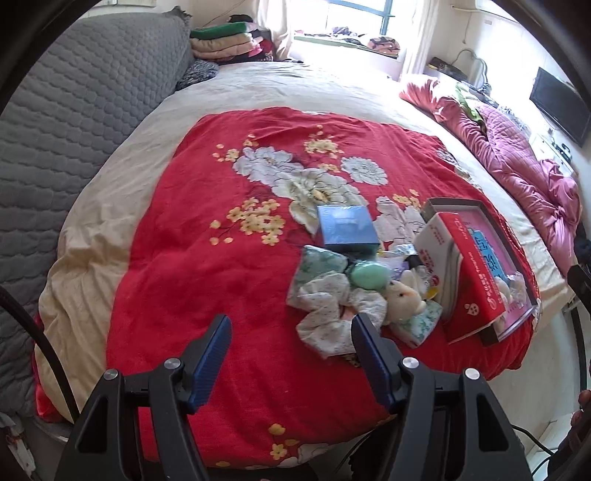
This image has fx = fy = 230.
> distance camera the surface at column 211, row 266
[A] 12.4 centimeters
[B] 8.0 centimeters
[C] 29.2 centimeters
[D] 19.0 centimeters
[C] 29.2 centimeters
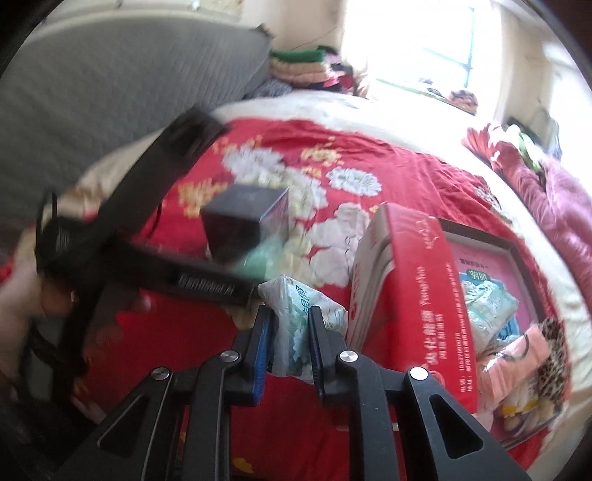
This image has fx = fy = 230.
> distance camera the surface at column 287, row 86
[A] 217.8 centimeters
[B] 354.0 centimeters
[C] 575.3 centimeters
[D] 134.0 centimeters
[D] 134.0 centimeters
